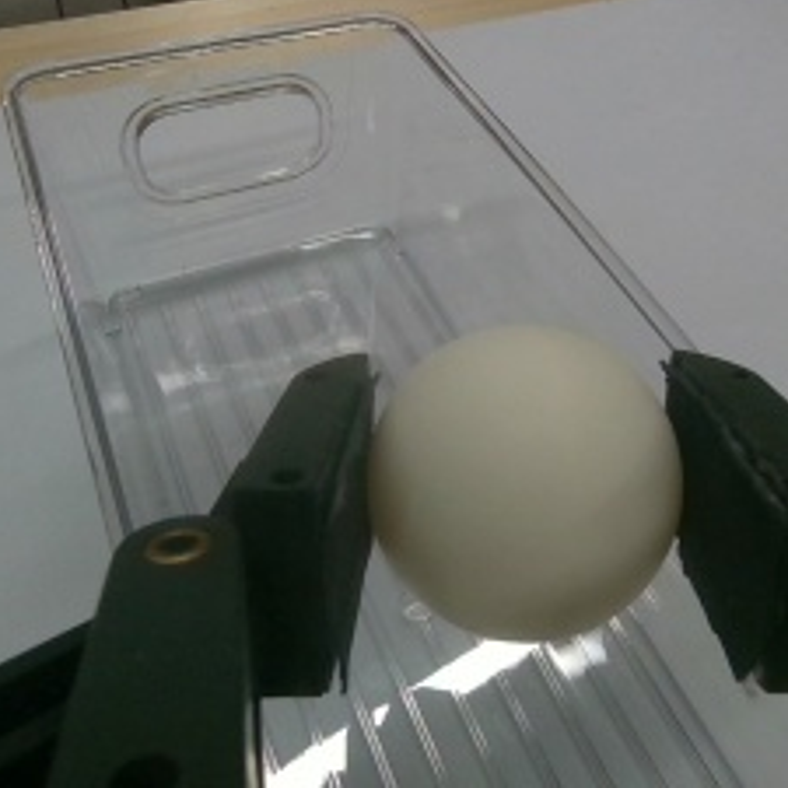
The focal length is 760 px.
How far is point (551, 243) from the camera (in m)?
0.26
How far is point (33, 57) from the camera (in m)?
0.34
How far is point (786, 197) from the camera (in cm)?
28.6
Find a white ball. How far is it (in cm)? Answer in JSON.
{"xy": [513, 516], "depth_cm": 8.6}
